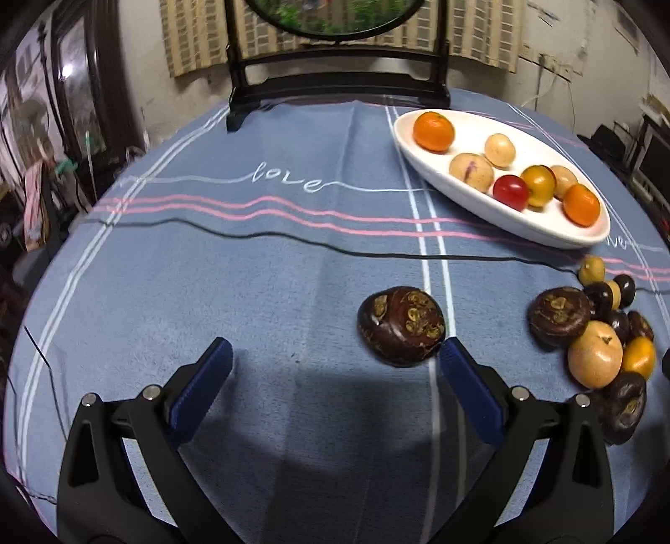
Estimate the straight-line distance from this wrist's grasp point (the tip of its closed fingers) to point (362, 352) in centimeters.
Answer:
1.9

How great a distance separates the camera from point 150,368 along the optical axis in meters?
0.11

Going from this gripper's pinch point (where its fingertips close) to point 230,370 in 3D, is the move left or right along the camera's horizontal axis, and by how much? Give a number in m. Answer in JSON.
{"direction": "left", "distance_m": 0.048}

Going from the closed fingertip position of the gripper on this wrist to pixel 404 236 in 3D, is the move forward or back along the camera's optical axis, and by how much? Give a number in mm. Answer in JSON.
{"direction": "forward", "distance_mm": 39}

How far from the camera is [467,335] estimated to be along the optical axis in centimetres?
12.3

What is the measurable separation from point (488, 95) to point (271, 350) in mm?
1233

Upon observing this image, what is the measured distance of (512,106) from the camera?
0.41 meters

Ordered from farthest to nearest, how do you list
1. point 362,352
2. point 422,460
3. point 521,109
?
point 521,109 → point 362,352 → point 422,460

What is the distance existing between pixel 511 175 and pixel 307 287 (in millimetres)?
179

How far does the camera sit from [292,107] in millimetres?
374

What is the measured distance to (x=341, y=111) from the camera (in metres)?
0.34

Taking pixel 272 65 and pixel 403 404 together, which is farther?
pixel 272 65

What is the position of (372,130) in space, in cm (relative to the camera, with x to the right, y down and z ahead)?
(4.7, -17.1, 29.4)

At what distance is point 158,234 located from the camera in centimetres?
17.7

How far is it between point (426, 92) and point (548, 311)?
15.78 inches

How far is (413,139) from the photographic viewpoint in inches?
9.60

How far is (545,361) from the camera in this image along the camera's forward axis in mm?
106

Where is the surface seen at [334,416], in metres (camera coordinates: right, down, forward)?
(0.000, 0.067, 0.101)

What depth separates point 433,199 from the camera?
19.5cm

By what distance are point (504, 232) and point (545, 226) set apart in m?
0.05

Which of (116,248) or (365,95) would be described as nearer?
(116,248)

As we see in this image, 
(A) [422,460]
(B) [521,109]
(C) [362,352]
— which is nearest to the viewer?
(A) [422,460]

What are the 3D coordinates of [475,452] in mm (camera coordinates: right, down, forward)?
(65, 87, 81)

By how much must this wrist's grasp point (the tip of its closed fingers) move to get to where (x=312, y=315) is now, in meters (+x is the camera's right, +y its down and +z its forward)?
(-0.011, -0.008, 0.004)

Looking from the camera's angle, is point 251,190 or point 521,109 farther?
point 521,109

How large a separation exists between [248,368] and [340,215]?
4.74 inches

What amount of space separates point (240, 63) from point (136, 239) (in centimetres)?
34.1
